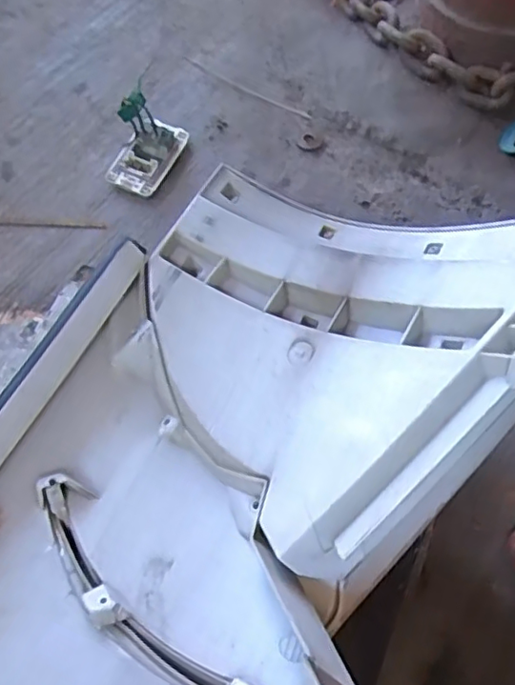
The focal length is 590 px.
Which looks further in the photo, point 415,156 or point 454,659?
point 415,156

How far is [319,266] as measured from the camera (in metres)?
0.495

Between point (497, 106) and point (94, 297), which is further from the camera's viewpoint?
point (497, 106)

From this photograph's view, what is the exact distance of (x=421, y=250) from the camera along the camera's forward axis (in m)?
0.513

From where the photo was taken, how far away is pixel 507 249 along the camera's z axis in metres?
0.462

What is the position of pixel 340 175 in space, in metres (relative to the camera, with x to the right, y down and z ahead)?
(0.102, -0.203, 0.720)

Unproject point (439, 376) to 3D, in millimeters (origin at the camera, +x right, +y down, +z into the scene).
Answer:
(120, 23, 388)

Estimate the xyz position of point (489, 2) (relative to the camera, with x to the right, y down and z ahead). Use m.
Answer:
(0.267, -0.392, 0.687)

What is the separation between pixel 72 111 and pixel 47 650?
2.050 feet

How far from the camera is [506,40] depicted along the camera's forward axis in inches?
27.54

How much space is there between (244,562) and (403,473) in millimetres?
127

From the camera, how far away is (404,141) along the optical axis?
2.401 ft

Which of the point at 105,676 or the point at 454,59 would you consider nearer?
the point at 105,676

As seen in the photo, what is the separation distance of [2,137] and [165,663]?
2.092 feet

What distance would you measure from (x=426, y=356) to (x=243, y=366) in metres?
0.141

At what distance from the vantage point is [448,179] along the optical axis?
0.714 meters

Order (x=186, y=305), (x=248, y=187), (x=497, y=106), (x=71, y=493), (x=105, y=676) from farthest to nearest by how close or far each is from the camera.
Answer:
1. (x=497, y=106)
2. (x=248, y=187)
3. (x=186, y=305)
4. (x=71, y=493)
5. (x=105, y=676)

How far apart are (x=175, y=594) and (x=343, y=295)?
0.835 feet

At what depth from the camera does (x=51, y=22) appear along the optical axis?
805 mm

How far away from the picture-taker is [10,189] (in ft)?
2.282

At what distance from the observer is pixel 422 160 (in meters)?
0.730

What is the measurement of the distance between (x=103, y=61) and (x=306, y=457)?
640mm

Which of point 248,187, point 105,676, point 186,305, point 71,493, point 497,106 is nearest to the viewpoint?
point 105,676
